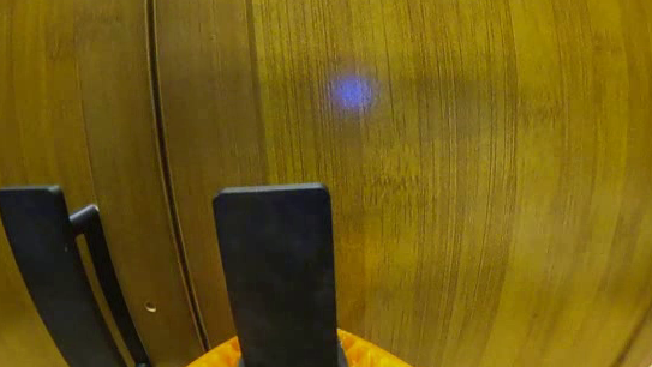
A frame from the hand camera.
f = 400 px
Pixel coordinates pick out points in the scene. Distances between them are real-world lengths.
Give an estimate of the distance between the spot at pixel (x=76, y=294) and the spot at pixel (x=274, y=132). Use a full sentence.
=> The estimated distance from the spot at pixel (x=274, y=132) to the spot at pixel (x=76, y=294) is 0.106 m.
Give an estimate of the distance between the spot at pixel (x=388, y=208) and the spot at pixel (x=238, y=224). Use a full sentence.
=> The estimated distance from the spot at pixel (x=238, y=224) to the spot at pixel (x=388, y=208) is 0.072 m.
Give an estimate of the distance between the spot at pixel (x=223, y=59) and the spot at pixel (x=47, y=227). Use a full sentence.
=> The estimated distance from the spot at pixel (x=47, y=227) to the spot at pixel (x=223, y=59) is 0.097 m.
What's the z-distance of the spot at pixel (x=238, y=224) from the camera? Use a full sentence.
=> Seen from the camera, the spot at pixel (x=238, y=224) lies at a depth of 0.104 m.
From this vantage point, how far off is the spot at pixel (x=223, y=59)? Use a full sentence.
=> From the viewpoint of this photo, the spot at pixel (x=223, y=59) is 0.133 m away.
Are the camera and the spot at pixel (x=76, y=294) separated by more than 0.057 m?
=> Yes.
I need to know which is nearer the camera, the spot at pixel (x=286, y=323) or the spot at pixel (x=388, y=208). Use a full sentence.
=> Between the spot at pixel (x=388, y=208) and the spot at pixel (x=286, y=323), the nearer to the camera turns out to be the spot at pixel (x=286, y=323).
